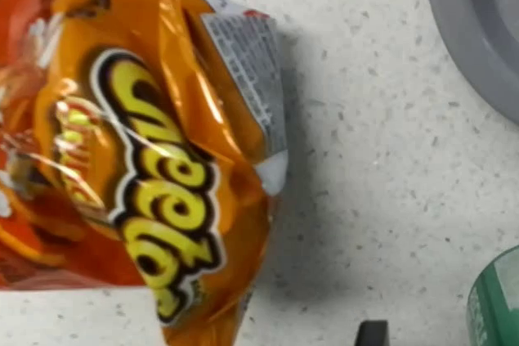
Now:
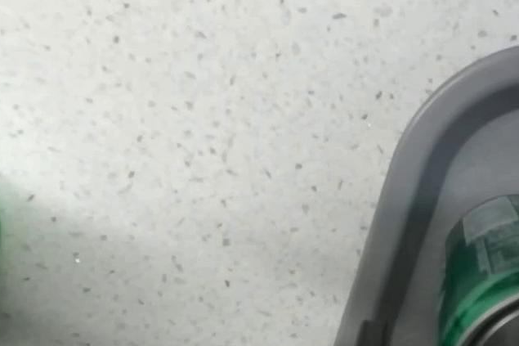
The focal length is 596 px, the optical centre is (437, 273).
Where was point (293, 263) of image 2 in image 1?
out of view
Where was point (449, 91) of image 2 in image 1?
out of view
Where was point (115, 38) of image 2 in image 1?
out of view
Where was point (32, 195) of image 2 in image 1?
out of view
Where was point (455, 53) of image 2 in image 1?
out of view
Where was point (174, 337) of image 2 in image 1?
out of view
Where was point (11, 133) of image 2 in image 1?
out of view
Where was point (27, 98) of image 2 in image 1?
out of view
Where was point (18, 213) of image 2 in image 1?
out of view
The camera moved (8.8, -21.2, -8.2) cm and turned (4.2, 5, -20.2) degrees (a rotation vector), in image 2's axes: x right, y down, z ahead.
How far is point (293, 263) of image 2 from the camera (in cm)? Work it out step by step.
In image 1: out of view, so can't triangulate
Depth ≈ 23.1 cm
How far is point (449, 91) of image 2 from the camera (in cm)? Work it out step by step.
In image 1: out of view, so can't triangulate
Depth ≈ 19.6 cm
